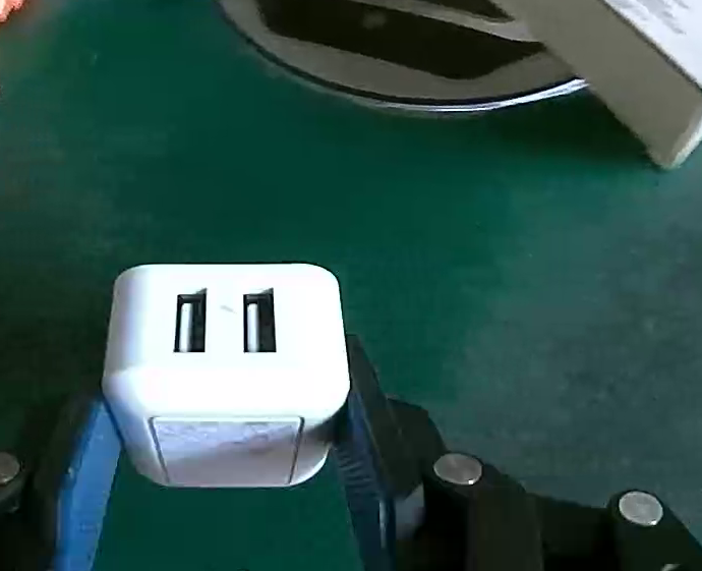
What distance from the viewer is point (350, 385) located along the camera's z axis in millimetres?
104

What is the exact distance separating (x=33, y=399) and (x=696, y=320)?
196mm

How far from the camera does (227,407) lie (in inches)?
3.68

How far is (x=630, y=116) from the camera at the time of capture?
0.157m

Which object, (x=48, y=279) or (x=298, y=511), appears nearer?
(x=298, y=511)

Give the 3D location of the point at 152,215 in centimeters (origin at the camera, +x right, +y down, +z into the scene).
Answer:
(-6.2, -2.1, 18.9)

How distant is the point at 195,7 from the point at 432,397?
0.158m

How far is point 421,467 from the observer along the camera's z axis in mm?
90

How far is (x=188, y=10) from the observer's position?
208 mm

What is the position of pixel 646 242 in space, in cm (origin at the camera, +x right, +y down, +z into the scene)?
(8.1, -0.9, 15.7)

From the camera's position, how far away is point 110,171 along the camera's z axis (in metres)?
0.197

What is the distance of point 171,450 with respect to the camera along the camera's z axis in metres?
0.103

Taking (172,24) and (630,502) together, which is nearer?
(630,502)

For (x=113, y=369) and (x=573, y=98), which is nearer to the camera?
(x=113, y=369)

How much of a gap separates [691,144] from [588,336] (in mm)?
57

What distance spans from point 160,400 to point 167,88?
0.468 ft

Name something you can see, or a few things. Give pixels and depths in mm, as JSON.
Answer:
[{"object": "white two-port USB charger", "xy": [222, 363], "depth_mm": 92}]

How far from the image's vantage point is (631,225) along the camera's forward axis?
0.522ft
